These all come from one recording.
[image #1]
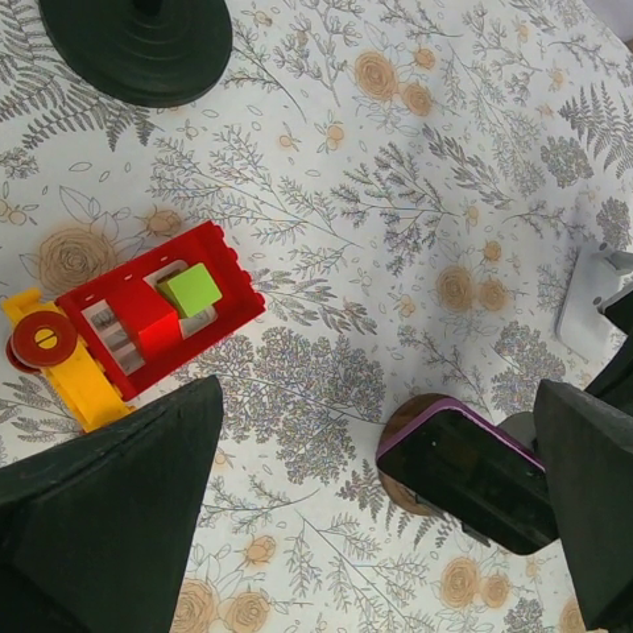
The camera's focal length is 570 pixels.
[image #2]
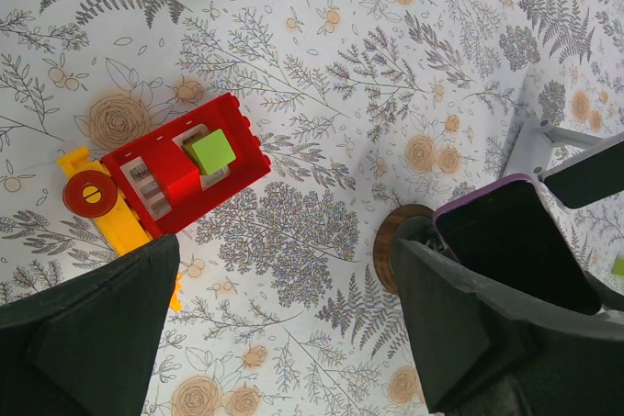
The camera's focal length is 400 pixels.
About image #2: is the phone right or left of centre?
right

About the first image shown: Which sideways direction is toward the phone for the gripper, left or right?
right

